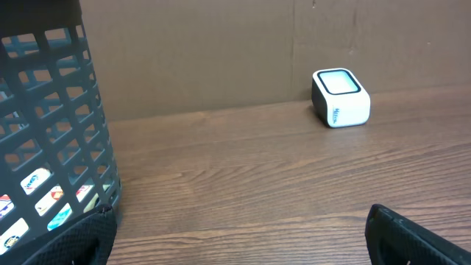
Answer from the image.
(1) Do I correct left or right to get aligned with the grey plastic basket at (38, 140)? Answer in JSON.
Solution: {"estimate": "left"}
(2) What is the projected distance from the fingertips to the grey plastic basket along the approach direction in millimeters? Answer in JSON.
Solution: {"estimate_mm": 95}
